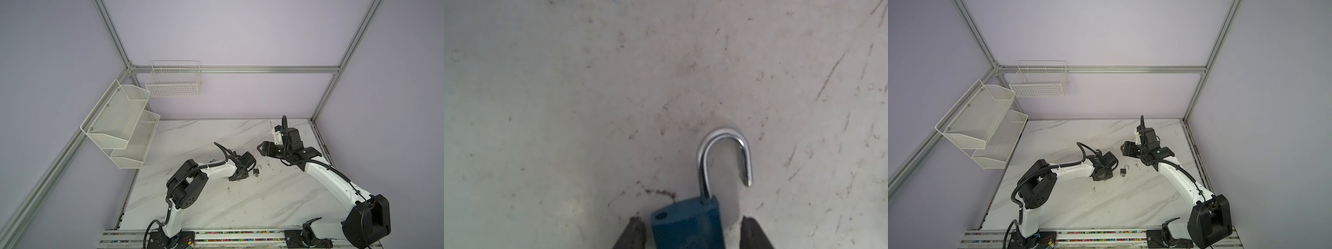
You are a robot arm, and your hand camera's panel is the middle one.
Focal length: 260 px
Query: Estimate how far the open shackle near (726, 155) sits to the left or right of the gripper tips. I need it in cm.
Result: Right: 1.3 cm
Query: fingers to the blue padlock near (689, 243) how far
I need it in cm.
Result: 0.4 cm
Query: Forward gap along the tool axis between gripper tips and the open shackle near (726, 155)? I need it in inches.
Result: 0.7 in
